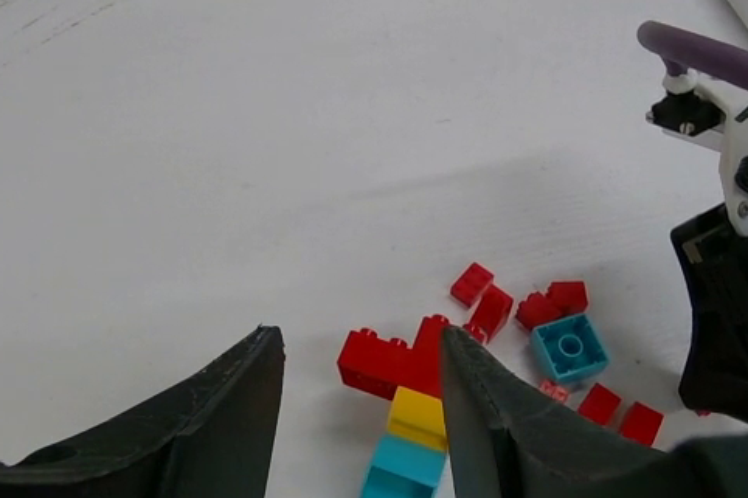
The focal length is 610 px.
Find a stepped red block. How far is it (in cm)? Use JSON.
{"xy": [643, 422], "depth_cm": 31.7}
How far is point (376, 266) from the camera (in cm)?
38.7
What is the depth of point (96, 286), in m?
0.390
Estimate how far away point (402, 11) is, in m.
0.504
